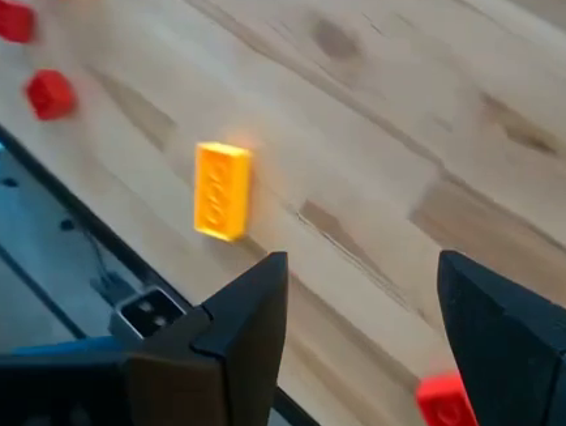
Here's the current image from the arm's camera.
Scanning this image right to left, as in Arabic, would you reach the red block at (x=11, y=17) before or after the centre? -> after
Reading the image from its left edge, does the small yellow block at (x=222, y=161) come later than the red block at (x=11, y=17)? -> yes
